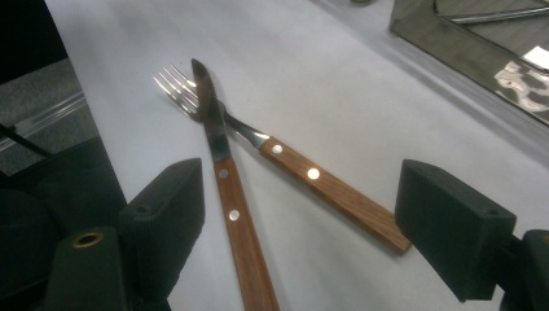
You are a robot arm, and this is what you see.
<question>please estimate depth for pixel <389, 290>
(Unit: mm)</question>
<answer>Its depth is about 139 mm.</answer>
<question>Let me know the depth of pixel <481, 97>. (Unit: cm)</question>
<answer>It's 18.8 cm away.</answer>
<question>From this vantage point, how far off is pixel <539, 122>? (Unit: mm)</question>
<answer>Estimated at 173 mm.</answer>
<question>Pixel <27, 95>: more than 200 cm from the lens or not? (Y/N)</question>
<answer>N.</answer>
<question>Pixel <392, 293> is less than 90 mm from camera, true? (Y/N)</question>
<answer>N.</answer>
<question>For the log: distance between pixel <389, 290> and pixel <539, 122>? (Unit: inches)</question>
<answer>About 5.6 in, straight-line.</answer>
